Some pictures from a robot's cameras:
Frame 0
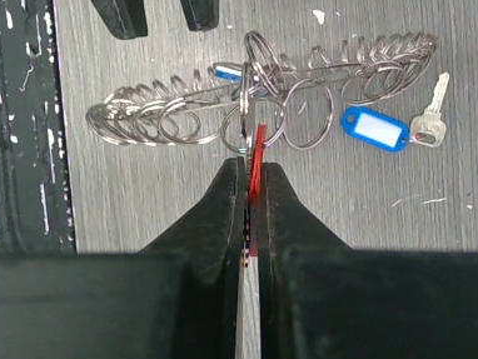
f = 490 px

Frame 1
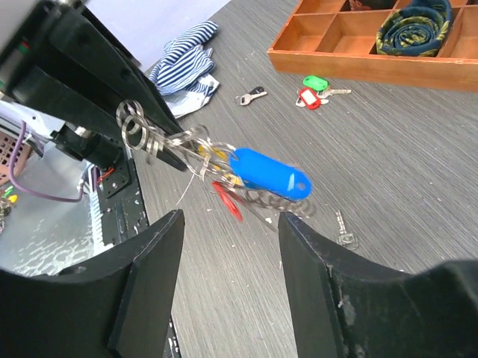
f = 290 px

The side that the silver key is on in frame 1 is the right.
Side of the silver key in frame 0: right.
